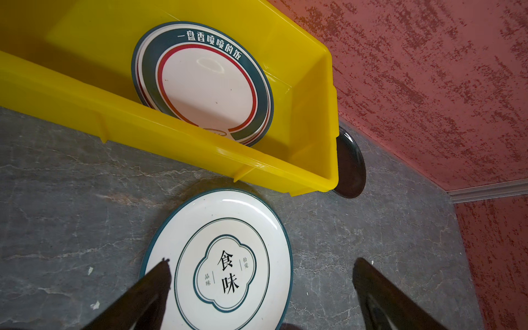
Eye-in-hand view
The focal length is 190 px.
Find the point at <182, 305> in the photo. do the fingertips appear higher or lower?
higher
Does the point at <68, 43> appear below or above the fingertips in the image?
above
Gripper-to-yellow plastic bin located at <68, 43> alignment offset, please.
left 8.8 inches and up 4.3 inches
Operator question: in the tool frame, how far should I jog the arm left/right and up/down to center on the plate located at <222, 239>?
left 1.9 inches and down 3.9 inches
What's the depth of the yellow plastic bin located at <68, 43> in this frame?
8.5 inches
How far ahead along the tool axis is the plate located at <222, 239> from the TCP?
4.3 inches
